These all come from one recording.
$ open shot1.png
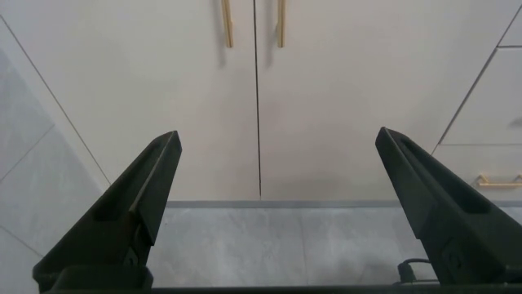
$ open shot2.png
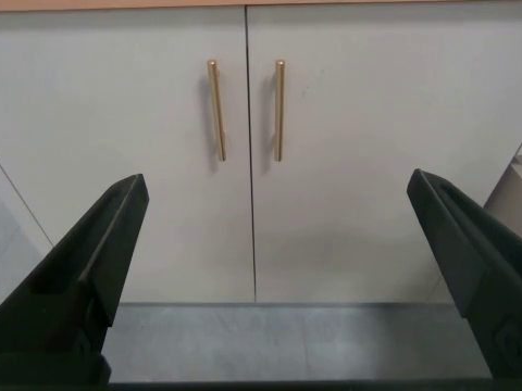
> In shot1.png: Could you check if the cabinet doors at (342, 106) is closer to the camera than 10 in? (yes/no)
no
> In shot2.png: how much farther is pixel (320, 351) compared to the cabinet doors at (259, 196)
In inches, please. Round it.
about 10 in
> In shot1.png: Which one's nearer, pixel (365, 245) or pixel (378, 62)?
pixel (378, 62)
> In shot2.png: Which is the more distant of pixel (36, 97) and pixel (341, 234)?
pixel (341, 234)
